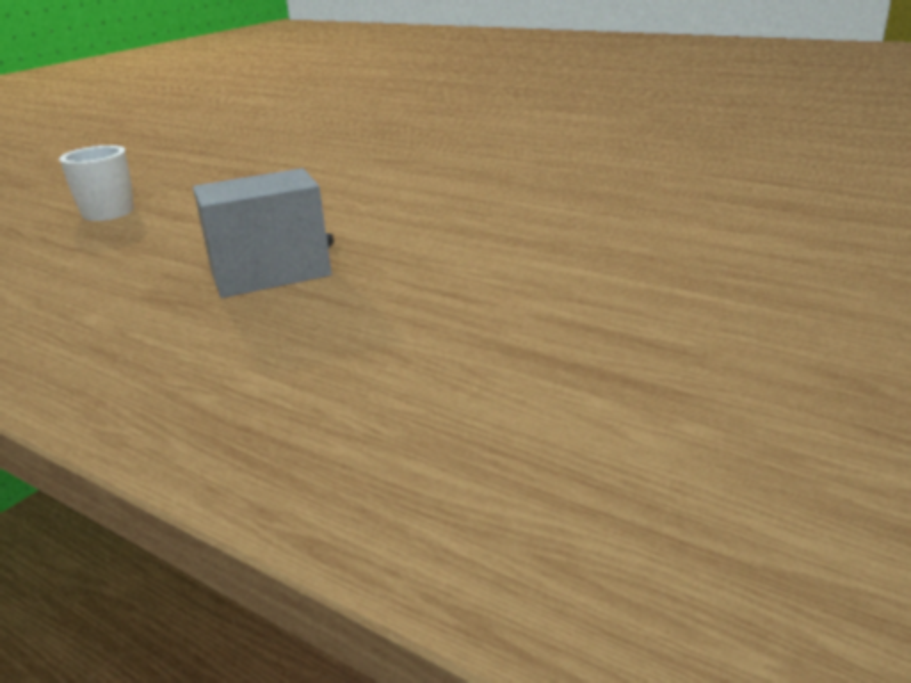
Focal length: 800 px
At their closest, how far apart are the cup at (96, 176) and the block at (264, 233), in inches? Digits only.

6.2

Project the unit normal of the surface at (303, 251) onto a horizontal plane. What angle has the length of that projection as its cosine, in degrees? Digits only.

0

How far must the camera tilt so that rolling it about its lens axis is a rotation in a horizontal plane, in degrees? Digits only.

61

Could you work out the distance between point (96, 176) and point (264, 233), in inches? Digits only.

8.3

